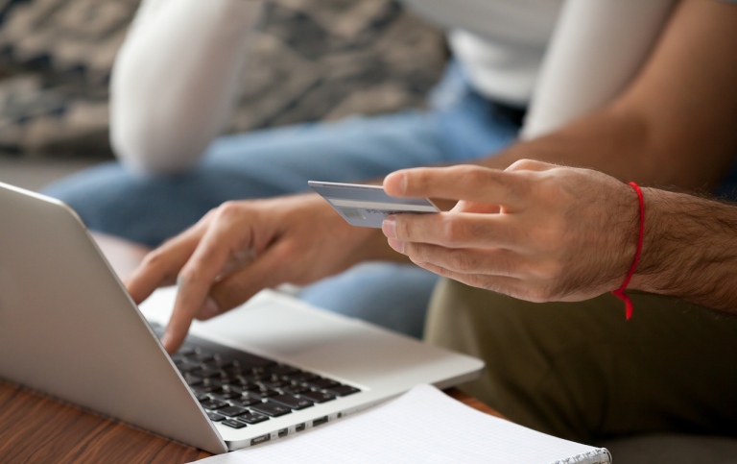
How long is the white credit card at (x=368, y=203)? I need it in inches. Return JSON.
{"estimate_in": 3.3}
Tell me how far into the scene the laptop keyboard sits, measured from the camera. I need it in inches. Return JSON.
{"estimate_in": 35.7}
How far off is the white credit card at (x=368, y=203) from whoever took this picture? I need it in inches. Return JSON.
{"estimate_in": 30.2}
Figure out the length of the red string bracelet. I need it in inches. Return JSON.
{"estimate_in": 3.5}
